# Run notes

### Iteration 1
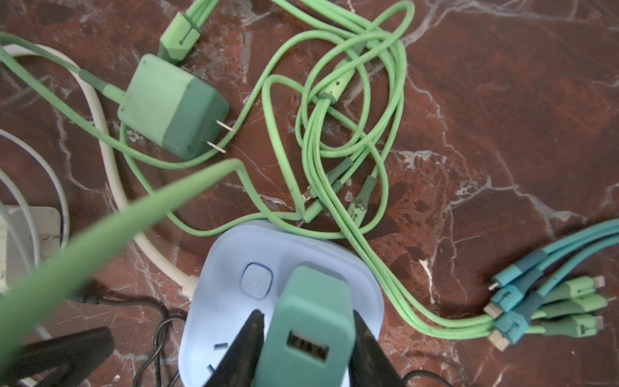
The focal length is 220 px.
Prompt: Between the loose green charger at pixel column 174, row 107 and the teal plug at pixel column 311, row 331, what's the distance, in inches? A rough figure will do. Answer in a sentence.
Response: From the loose green charger at pixel column 174, row 107 to the teal plug at pixel column 311, row 331 it is 5 in.

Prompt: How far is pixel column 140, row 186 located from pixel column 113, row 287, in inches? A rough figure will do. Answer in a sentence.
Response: The 3D distance between pixel column 140, row 186 and pixel column 113, row 287 comes to 3 in.

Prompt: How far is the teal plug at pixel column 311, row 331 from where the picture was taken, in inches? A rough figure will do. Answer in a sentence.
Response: By my estimate, the teal plug at pixel column 311, row 331 is 3 in from the camera.

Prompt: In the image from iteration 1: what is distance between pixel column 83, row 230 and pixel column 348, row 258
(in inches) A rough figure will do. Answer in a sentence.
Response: The actual distance between pixel column 83, row 230 and pixel column 348, row 258 is close to 7 in.


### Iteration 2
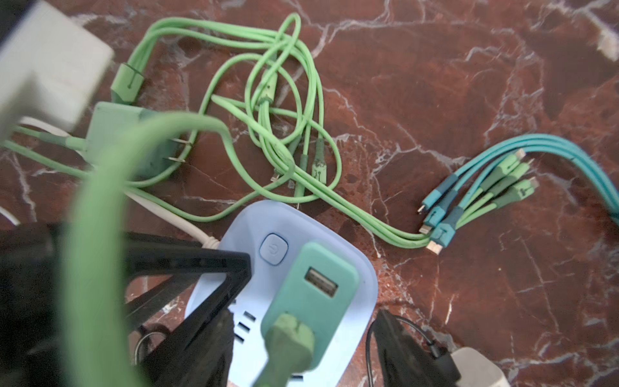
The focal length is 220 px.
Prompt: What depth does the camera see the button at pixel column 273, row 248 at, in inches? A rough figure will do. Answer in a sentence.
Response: Relative to the camera, the button at pixel column 273, row 248 sits at a depth of 5 in.


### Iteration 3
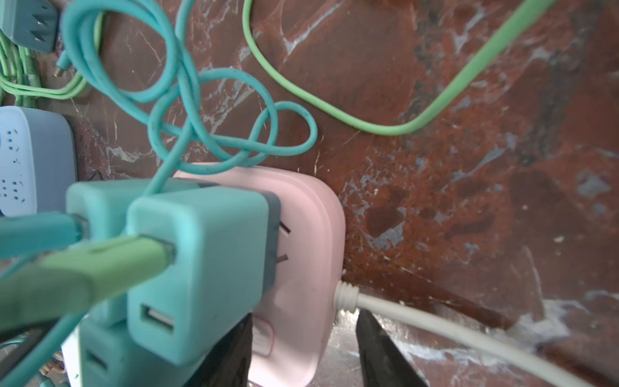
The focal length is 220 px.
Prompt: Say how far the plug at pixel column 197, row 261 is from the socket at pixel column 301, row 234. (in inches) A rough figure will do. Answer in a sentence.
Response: The distance of the plug at pixel column 197, row 261 from the socket at pixel column 301, row 234 is about 2 in.

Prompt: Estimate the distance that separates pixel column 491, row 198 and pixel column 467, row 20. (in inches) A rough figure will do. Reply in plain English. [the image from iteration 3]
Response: Straight-line distance, pixel column 491, row 198 to pixel column 467, row 20: 3 in.


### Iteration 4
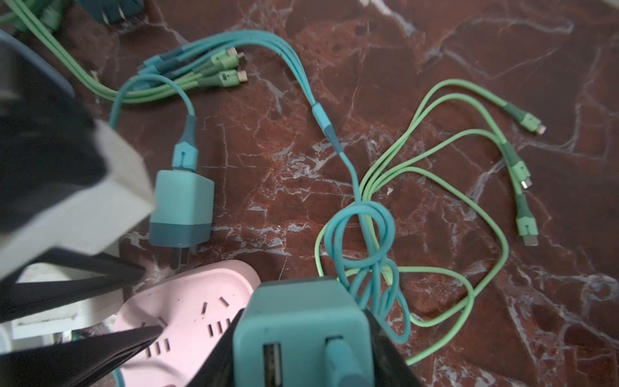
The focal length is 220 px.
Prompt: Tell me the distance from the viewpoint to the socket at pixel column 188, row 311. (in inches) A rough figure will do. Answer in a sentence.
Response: The distance between the lens and the socket at pixel column 188, row 311 is 6 in.

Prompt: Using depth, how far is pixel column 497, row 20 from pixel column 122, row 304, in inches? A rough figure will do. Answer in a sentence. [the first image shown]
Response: The direct distance between pixel column 497, row 20 and pixel column 122, row 304 works out to 12 in.

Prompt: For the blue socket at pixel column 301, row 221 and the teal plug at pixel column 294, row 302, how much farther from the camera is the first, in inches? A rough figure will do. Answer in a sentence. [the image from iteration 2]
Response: The depth of the blue socket at pixel column 301, row 221 minus the depth of the teal plug at pixel column 294, row 302 comes out to 2 in.

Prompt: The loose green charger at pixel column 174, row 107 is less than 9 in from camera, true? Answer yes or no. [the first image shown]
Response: yes

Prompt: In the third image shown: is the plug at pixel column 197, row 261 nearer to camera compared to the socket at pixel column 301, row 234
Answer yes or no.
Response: yes

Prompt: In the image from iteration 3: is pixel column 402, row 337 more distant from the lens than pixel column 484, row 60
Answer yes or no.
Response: yes

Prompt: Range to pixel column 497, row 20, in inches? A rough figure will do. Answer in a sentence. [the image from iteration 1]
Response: The depth of pixel column 497, row 20 is 5 in.

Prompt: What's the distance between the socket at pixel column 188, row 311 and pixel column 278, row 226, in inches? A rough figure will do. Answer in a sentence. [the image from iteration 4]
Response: The Euclidean distance from the socket at pixel column 188, row 311 to pixel column 278, row 226 measures 3 in.

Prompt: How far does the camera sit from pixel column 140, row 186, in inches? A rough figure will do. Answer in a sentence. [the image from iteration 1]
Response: The range from the camera to pixel column 140, row 186 is 6 in.

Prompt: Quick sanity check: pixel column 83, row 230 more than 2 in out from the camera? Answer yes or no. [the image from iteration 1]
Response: yes

